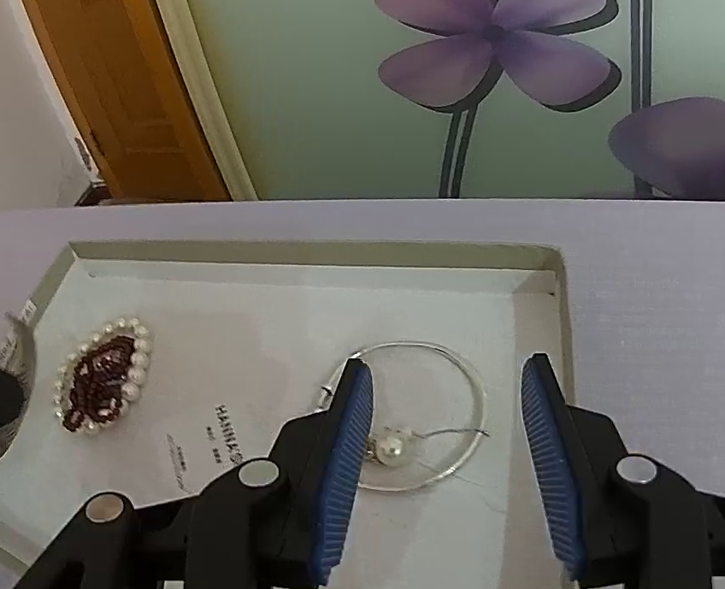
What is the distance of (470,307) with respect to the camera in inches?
9.37

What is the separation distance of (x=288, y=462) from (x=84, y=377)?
216mm

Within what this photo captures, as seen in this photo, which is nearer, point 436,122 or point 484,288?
point 484,288

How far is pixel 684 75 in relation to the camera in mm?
483

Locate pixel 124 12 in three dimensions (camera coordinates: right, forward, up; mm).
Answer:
(-672, 1163, 719)

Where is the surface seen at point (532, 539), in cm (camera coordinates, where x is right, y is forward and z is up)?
(5.7, 16.7, -9.0)

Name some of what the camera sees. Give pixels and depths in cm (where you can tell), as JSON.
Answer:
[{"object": "bangle", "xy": [20, 358]}, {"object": "tray", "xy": [312, 251], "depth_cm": 26.3}]

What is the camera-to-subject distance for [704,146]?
1.788 feet

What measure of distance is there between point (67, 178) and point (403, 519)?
1.938 metres

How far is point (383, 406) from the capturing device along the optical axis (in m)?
0.219

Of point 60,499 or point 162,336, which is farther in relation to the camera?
point 162,336

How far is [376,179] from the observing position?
28.61 inches

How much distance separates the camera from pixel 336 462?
91 mm

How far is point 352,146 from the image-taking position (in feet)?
2.268

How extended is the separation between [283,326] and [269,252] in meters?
0.041

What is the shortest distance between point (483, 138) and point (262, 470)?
2.012ft

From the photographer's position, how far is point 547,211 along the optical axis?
10.83 inches

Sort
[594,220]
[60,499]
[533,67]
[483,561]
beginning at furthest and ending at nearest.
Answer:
[533,67]
[594,220]
[60,499]
[483,561]
